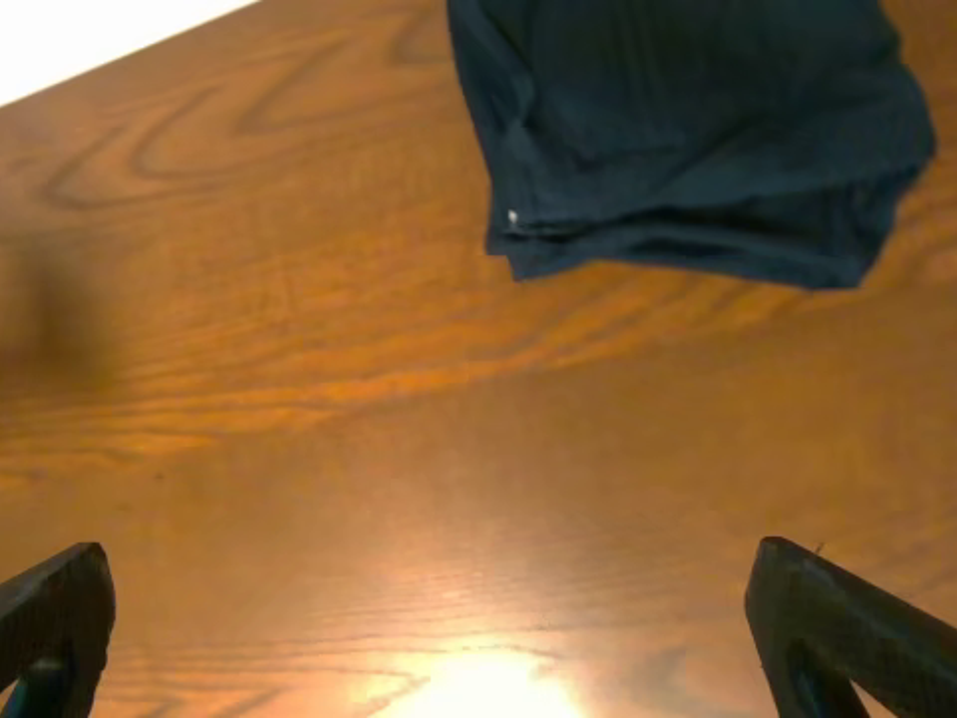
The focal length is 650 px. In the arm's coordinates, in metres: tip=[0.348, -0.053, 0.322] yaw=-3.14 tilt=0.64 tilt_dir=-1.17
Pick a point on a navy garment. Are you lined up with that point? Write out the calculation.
Navy garment: pixel (702, 128)
Where the gripper would land if lowered vertically: (572, 492)
Error right in the image ≈ 0.085 m
Error up in the image ≈ 0.219 m
Image right, in the arm's axes = (cos(yaw), sin(yaw)) = (cos(-3.14), sin(-3.14)) = (-1.000, -0.002)
Image up, in the arm's axes = (-sin(yaw), cos(yaw)) = (0.002, -1.000)
Move = error right * image right + error up * image up = 0.085 * (-1.000, -0.002) + 0.219 * (0.002, -1.000) = (-0.085, -0.219) m
Goal = tip + move = (0.348, -0.053) + (-0.085, -0.219) = (0.263, -0.272) m
Length of the move = sqrt((-0.085)^2 + (-0.219)^2) = 0.235 m
Lined up (within 0.02 m)? 0.235 >= 0.02, so no
